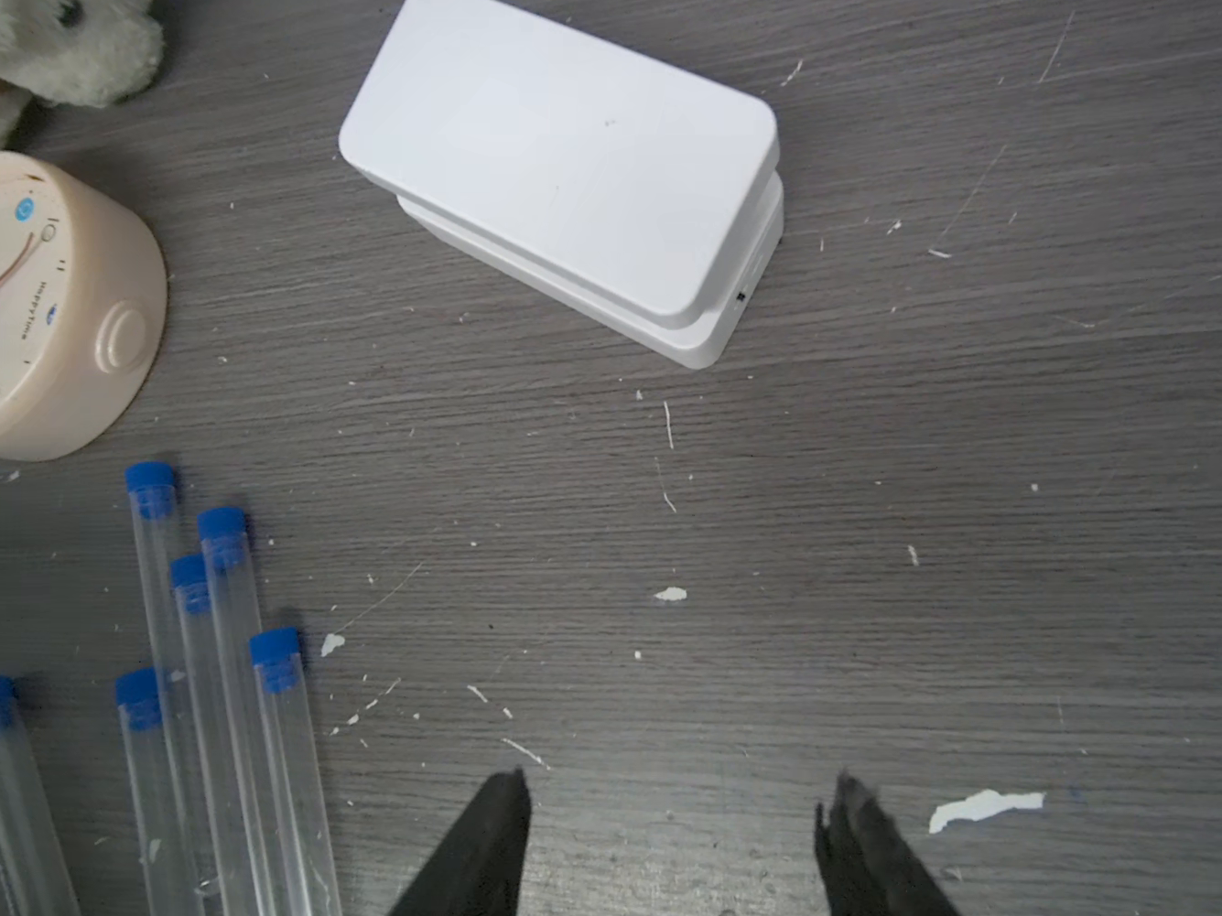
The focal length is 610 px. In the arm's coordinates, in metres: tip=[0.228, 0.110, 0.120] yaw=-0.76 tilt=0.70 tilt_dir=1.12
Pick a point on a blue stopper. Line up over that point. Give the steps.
Blue stopper: pixel (135, 687)
Where the gripper would land: (782, 690)
Gap right in the image ≈ -0.250 m
Gap up in the image ≈ -0.006 m
Image right, in the arm's axes = (cos(yaw), sin(yaw)) = (cos(-0.76), sin(-0.76)) = (0.725, -0.689)
Image up, in the arm's axes = (-sin(yaw), cos(yaw)) = (0.689, 0.725)
Move = gap right × image right + gap up × image up = -0.250 × (0.725, -0.689) + (-0.006) × (0.689, 0.725) = (-0.185, 0.168) m
New position = tip + move = (0.228, 0.110) + (-0.185, 0.168) = (0.043, 0.278) m
Distance to move = √((-0.185)² + 0.168²) = 0.250 m
Lined up already (within 0.02 m)? 0.250 ≥ 0.02, so no
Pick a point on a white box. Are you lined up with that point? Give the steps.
White box: pixel (574, 161)
Where the gripper would land: (782, 690)
Gap right in the image ≈ -0.051 m
Gap up in the image ≈ 0.148 m
Image right, in the arm's axes = (cos(yaw), sin(yaw)) = (cos(-0.76), sin(-0.76)) = (0.725, -0.689)
Image up, in the arm's axes = (-sin(yaw), cos(yaw)) = (0.689, 0.725)
Move = gap right × image right + gap up × image up = -0.051 × (0.725, -0.689) + 0.148 × (0.689, 0.725) = (0.065, 0.142) m
New position = tip + move = (0.228, 0.110) + (0.065, 0.142) = (0.293, 0.252) m
Distance to move = √(0.065² + 0.142²) = 0.156 m
Lined up (within 0.02 m)? 0.156 ≥ 0.02, so no
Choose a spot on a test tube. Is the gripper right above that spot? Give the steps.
Test tube: pixel (31, 870)
Where the gripper would land: (782, 690)
Gap right in the image ≈ -0.301 m
Gap up in the image ≈ -0.075 m
Image right, in the arm's axes = (cos(yaw), sin(yaw)) = (cos(-0.76), sin(-0.76)) = (0.725, -0.689)
Image up, in the arm's axes = (-sin(yaw), cos(yaw)) = (0.689, 0.725)
Move = gap right × image right + gap up × image up = -0.301 × (0.725, -0.689) + (-0.075) × (0.689, 0.725) = (-0.270, 0.153) m
New position = tip + move = (0.228, 0.110) + (-0.270, 0.153) = (-0.042, 0.263) m
Distance to move = √((-0.270)² + 0.153²) = 0.310 m
Lined up (within 0.02 m)? 0.310 ≥ 0.02, so no
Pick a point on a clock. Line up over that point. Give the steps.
Clock: pixel (13, 295)
Where the gripper would land: (782, 690)
Gap right in the image ≈ -0.312 m
Gap up in the image ≈ 0.142 m
Image right, in the arm's axes = (cos(yaw), sin(yaw)) = (cos(-0.76), sin(-0.76)) = (0.725, -0.689)
Image up, in the arm's axes = (-sin(yaw), cos(yaw)) = (0.689, 0.725)
Move = gap right × image right + gap up × image up = -0.312 × (0.725, -0.689) + 0.142 × (0.689, 0.725) = (-0.128, 0.318) m
New position = tip + move = (0.228, 0.110) + (-0.128, 0.318) = (0.100, 0.428) m
Distance to move = √((-0.128)² + 0.318²) = 0.343 m
Lined up already (within 0.02 m)? 0.343 ≥ 0.02, so no
